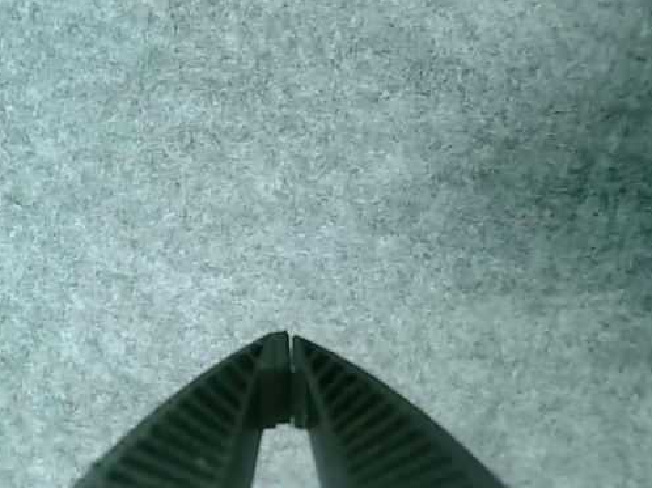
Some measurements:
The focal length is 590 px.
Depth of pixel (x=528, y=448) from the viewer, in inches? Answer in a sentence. The range from the camera to pixel (x=528, y=448) is 8.7 inches.
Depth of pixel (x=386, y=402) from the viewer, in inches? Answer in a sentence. The range from the camera to pixel (x=386, y=402) is 4.2 inches.
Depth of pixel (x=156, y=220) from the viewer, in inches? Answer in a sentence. The range from the camera to pixel (x=156, y=220) is 9.5 inches.
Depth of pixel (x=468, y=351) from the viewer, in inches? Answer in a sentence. The range from the camera to pixel (x=468, y=351) is 8.7 inches.
